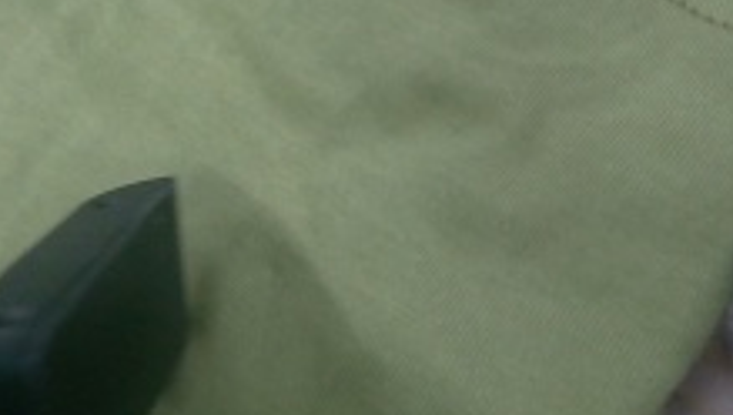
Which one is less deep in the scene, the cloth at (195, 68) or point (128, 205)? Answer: point (128, 205)
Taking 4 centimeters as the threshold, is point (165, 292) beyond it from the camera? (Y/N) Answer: Y
